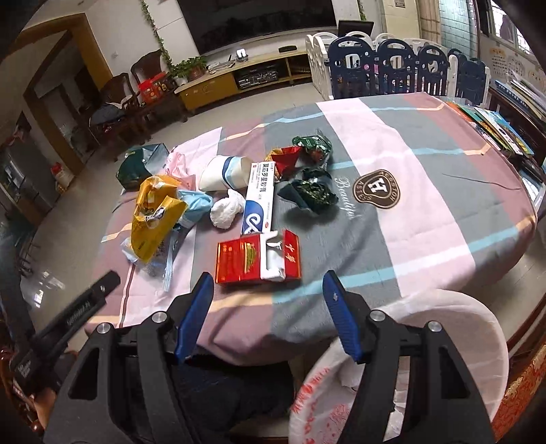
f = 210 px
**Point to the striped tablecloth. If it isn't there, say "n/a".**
x=427, y=191

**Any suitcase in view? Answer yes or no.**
No.

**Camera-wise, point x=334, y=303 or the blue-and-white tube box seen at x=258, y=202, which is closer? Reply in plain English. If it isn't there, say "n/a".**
Of the blue-and-white tube box seen at x=258, y=202 and point x=334, y=303, the one nearer the lens is point x=334, y=303.

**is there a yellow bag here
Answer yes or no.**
Yes.

